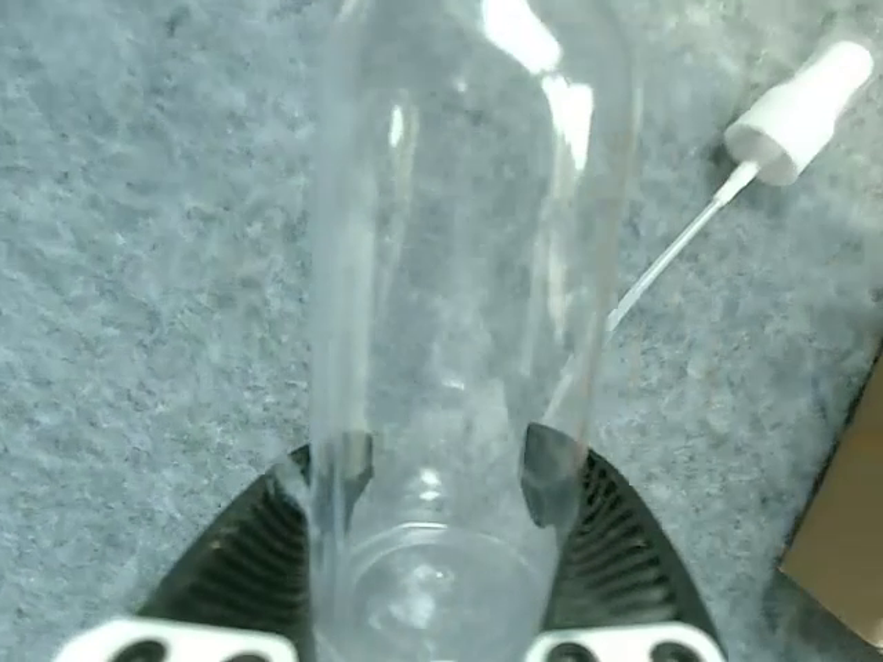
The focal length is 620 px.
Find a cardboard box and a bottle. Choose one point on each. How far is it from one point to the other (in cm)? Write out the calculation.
Cardboard box: pixel (835, 552), depth ≈ 17.6 cm
Bottle: pixel (476, 131), depth ≈ 15.9 cm
Gap across the image ≈ 15.3 cm
Depth gap = 17.6 − 15.9 = 1.7 cm
Total distance = √(gap across the image² + depth gap²) = √(15.3² + 1.7²) = 15.4 cm
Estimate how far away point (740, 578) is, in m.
0.194
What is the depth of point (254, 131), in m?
0.169
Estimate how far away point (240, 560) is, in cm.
8.7
